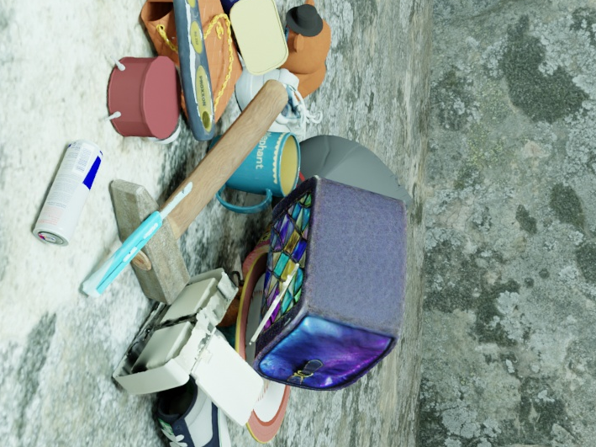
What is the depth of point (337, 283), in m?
0.84
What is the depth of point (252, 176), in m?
0.94
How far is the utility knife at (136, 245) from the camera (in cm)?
75.4
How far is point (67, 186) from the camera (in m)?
0.66
